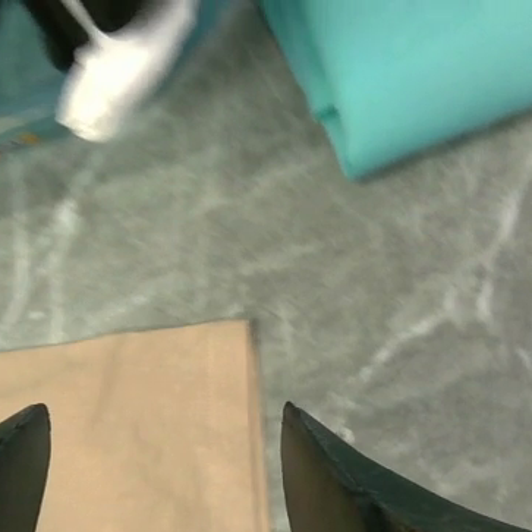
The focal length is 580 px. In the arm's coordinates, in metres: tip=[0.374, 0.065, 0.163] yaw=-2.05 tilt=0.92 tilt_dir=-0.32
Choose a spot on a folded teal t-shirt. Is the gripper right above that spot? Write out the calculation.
Folded teal t-shirt: pixel (436, 59)
Spot straight below the gripper: (234, 394)
Gap right in the picture ≈ 0.092 m
Gap up in the picture ≈ 0.147 m
Picture right, in the arm's axes = (cos(yaw), sin(yaw)) = (cos(-2.05), sin(-2.05)) = (-0.461, -0.887)
Picture up, in the arm's axes = (-sin(yaw), cos(yaw)) = (0.887, -0.461)
Move = gap right × picture right + gap up × picture up = 0.092 × (-0.461, -0.887) + 0.147 × (0.887, -0.461) = (0.088, -0.149) m
Goal = tip + move = (0.374, 0.065) + (0.088, -0.149) = (0.462, -0.084) m
Distance to move = √(0.088² + (-0.149)²) = 0.173 m
Lined up (within 0.02 m)? 0.173 ≥ 0.02, so no
